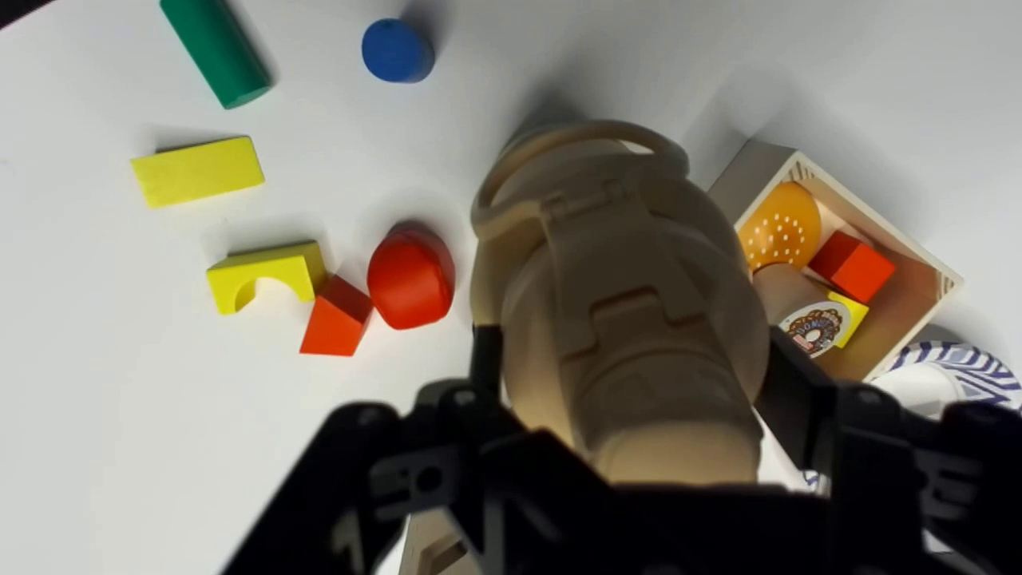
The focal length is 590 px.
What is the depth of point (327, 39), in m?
0.357
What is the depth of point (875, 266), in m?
0.359
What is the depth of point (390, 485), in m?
0.112
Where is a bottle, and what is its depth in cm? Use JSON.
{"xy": [630, 263], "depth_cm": 13.8}
